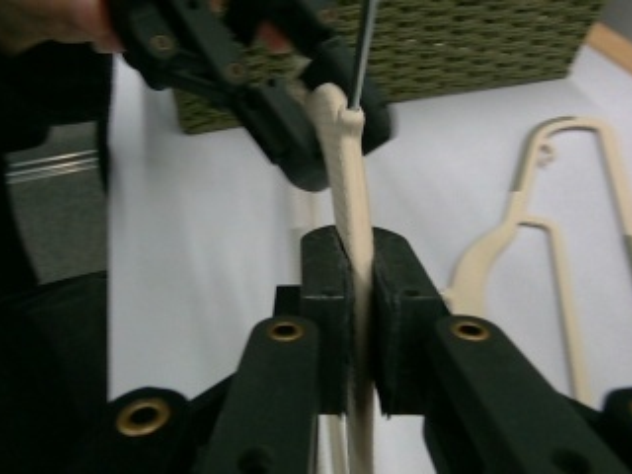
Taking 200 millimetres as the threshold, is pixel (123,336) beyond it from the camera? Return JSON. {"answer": true}
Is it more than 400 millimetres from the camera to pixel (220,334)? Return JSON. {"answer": false}
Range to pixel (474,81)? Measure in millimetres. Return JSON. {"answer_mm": 394}
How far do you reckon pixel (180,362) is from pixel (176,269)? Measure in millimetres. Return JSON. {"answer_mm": 63}
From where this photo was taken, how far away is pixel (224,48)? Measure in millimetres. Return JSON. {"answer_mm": 133}
